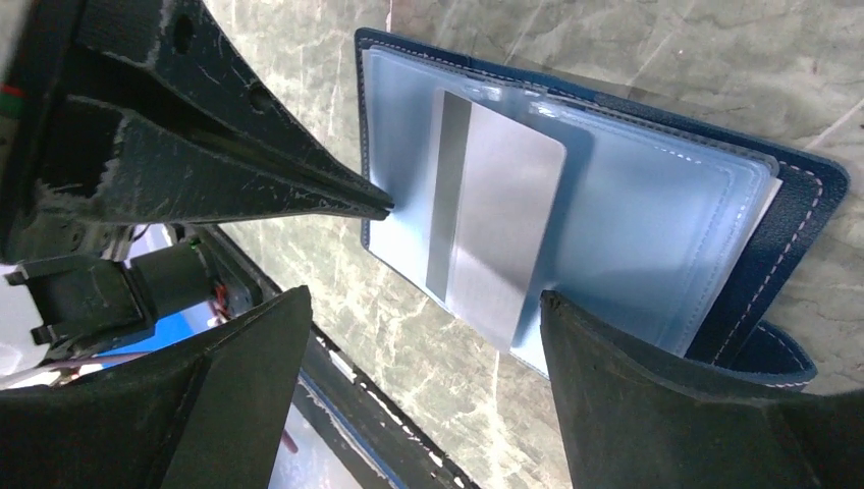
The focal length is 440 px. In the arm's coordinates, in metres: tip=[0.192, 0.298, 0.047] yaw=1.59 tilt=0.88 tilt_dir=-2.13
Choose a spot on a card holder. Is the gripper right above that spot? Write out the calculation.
Card holder: at (481, 80)
Spot straight below the gripper: (470, 273)
Gap right in the picture ≈ 0.002 m
Gap up in the picture ≈ 0.068 m
Picture right, in the arm's axes = (cos(yaw), sin(yaw)) = (cos(1.59), sin(1.59)) = (-0.019, 1.000)
Picture up, in the arm's axes = (-sin(yaw), cos(yaw)) = (-1.000, -0.019)
Move = gap right × picture right + gap up × picture up = 0.002 × (-0.019, 1.000) + 0.068 × (-1.000, -0.019) = (-0.068, 0.001) m
Goal = tip + move = (0.192, 0.298) + (-0.068, 0.001) = (0.124, 0.299) m
Length of the move = √((-0.068)² + 0.001²) = 0.068 m
Lined up (within 0.02 m)? 0.068 ≥ 0.02, so no
